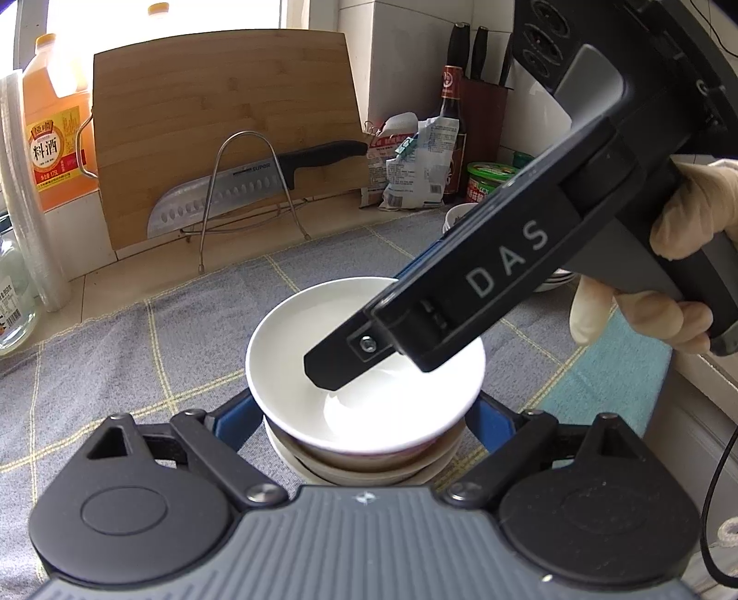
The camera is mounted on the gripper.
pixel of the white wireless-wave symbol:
not in view
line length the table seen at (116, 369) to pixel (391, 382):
242 millimetres
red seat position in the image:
no red seat in view
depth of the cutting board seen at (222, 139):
341 millimetres
